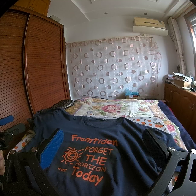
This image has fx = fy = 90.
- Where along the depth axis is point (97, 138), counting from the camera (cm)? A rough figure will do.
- 29cm
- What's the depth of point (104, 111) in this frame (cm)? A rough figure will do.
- 114cm
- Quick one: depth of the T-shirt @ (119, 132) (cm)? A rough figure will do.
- 30cm
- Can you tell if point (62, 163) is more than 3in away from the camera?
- yes
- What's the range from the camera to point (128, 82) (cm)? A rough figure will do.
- 206cm
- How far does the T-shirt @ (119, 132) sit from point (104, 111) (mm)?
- 838mm
